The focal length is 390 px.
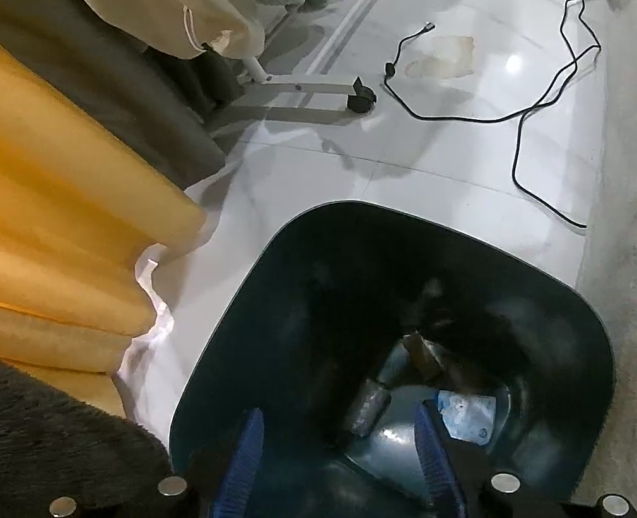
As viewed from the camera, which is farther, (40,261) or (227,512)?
(40,261)

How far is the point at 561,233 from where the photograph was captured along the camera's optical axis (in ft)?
1.456

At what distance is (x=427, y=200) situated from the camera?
53.5cm

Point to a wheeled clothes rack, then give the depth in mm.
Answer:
(303,84), 644 mm

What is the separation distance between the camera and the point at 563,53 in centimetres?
55.6

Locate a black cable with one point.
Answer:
[523, 118]

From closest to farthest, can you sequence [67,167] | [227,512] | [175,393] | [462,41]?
[227,512], [67,167], [175,393], [462,41]

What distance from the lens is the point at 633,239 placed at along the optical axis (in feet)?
0.557

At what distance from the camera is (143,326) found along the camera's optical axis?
60.5 centimetres

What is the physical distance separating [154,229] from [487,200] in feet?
1.661

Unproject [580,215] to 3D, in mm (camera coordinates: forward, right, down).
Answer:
(440, 354, -71)

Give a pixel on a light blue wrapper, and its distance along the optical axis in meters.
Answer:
[467, 413], 0.390 meters

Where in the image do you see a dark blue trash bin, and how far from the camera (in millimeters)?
[238, 338], 243 millimeters

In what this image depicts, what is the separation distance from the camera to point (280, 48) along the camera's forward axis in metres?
0.805

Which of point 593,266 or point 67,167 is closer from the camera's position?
point 593,266

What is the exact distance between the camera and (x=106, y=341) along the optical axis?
573 millimetres

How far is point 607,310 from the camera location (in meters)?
0.182

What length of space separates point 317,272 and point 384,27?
70.6 cm

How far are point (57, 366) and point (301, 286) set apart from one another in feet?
1.556

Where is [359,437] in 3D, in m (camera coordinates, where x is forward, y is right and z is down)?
(0.421, 0.048, 0.210)

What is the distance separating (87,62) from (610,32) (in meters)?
0.740

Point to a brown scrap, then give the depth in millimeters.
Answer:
(424, 354), 417 millimeters
